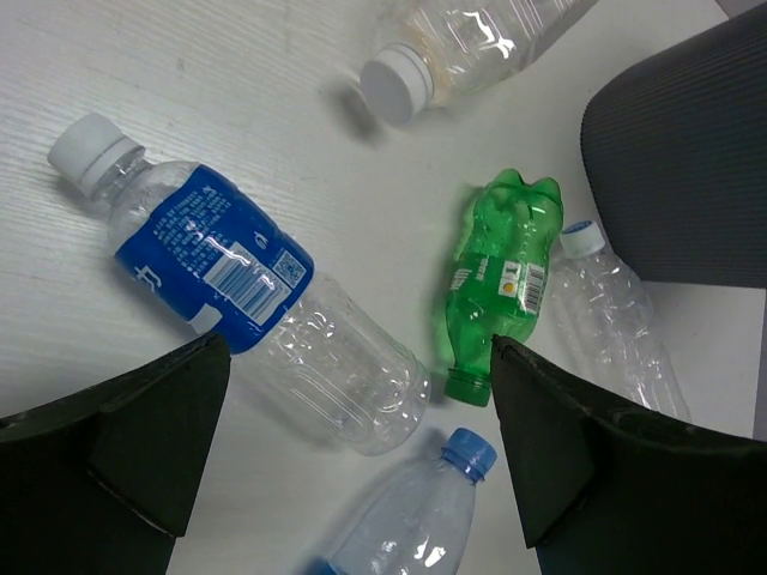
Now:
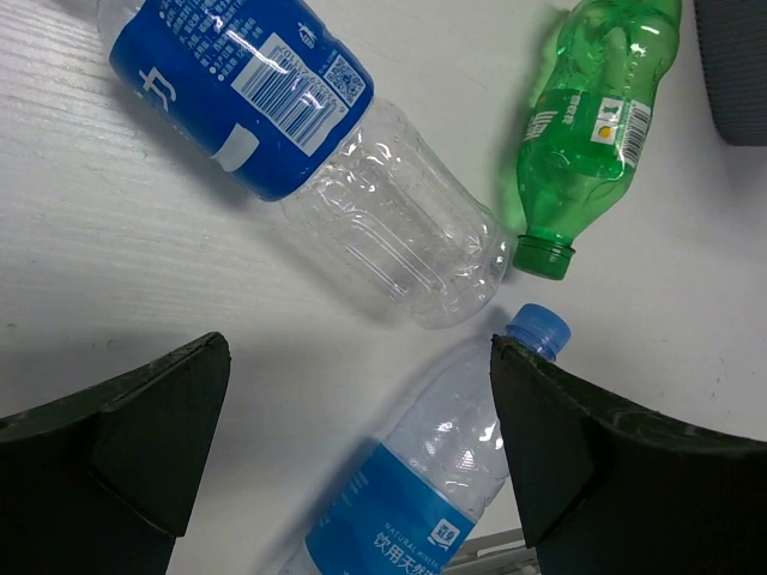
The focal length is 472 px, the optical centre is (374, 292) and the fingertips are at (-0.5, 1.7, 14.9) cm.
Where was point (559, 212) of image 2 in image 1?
[478, 350]
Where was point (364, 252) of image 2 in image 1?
[307, 395]
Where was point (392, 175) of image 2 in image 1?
[326, 336]
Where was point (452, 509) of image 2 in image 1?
out of view
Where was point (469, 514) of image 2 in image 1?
out of view
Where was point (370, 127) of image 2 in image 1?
[309, 300]
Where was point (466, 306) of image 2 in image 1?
[395, 436]
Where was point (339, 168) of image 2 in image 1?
[284, 333]
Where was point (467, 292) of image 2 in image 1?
[395, 425]
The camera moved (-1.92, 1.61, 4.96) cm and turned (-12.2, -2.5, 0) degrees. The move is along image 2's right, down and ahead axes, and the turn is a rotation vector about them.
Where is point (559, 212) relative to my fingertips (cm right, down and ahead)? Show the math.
In image 1: (478, 350)
Lens distortion: small
Without the rotation = (478, 350) rotated by (12.2, 2.5, 0) degrees = (499, 249)
Shift in x = 499 - 559 = -60 px
Pixels from centre = 499 - 374 = 125 px
Depth = (focal length × move right - pixels from centre × move ahead) / shift = (472 × (-1.92) - 125 × 4.96) / (-60) = (-906.24 - 620) / (-60) = -1526.24 / (-60) = 25.4 cm
Right of the camera = (x - centre x) × depth / focal length = (559 - 374) × 25.4 / 472 = 10.0 cm
Down from the camera = (y - centre y) × depth / focal length = (212 - 292) × 25.4 / 472 = -4.3 cm
From the fingertips = (right, down, depth) - fingertips = (10.0, -4.3, 25.4) - (-0.5, 1.7, 14.9) = (10.5, -6.0, 10.5) cm
Would closing now pinch that exact spot? no
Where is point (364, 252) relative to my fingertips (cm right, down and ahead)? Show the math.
In image 1: (307, 395)
Lens distortion: small
Without the rotation = (307, 395) rotated by (12.2, 2.5, 0) degrees = (329, 293)
Shift in y = 293 - 252 = 41 px
Pixels from centre = 293 - 292 = 1 px
Depth = (focal length × move down - pixels from centre × move ahead) / shift = (472 × 1.61 - 1 × 4.96) / 41 = (759.92 - 4.96) / 41 = 754.96 / 41 = 18.4 cm
Right of the camera = (x - centre x) × depth / focal length = (364 - 374) × 18.4 / 472 = -0.4 cm
Down from the camera = (y - centre y) × depth / focal length = (252 - 292) × 18.4 / 472 = -1.6 cm
From the fingertips = (right, down, depth) - fingertips = (-0.4, -1.6, 18.4) - (-0.5, 1.7, 14.9) = (0.1, -3.3, 3.5) cm
Would closing now pinch that exact spot? no
